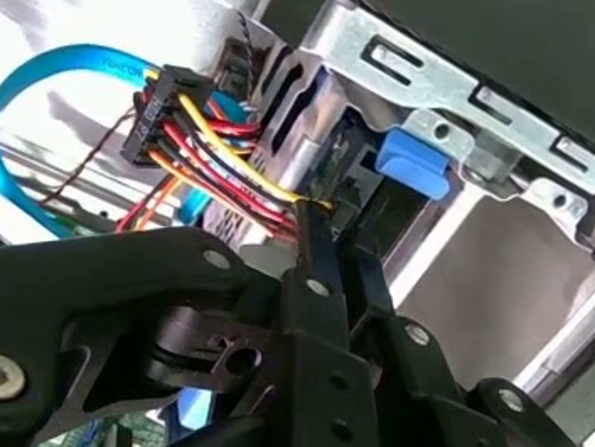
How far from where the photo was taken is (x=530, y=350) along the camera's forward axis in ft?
0.641

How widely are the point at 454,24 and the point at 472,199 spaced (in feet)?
0.164

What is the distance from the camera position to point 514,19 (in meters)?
0.127

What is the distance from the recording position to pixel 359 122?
0.158m

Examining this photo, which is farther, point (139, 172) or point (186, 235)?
point (139, 172)

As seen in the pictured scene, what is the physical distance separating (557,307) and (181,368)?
0.128 meters

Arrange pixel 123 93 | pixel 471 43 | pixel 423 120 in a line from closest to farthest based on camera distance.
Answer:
pixel 471 43
pixel 423 120
pixel 123 93

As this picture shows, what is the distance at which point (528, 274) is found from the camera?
22.0 centimetres

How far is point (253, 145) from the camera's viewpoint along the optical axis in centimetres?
21.2

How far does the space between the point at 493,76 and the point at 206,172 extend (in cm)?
6.7

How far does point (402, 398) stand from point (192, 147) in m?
0.077

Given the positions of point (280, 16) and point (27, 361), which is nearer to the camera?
point (27, 361)

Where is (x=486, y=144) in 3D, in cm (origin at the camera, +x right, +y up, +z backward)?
(4.3, 1.8, -15.6)

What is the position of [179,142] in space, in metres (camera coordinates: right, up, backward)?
(-0.027, 0.018, -0.152)

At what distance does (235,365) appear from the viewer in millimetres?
112

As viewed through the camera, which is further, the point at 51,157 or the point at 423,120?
the point at 51,157

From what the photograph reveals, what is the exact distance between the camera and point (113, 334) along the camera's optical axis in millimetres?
95

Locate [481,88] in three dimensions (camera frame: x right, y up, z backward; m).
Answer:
(0.036, 0.026, -0.136)

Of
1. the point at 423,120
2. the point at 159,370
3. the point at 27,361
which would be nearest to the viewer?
the point at 27,361

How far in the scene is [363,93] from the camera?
161 mm

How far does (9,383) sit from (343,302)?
0.205 feet

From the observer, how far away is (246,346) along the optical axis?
111 millimetres

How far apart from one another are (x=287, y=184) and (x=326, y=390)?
0.272 ft
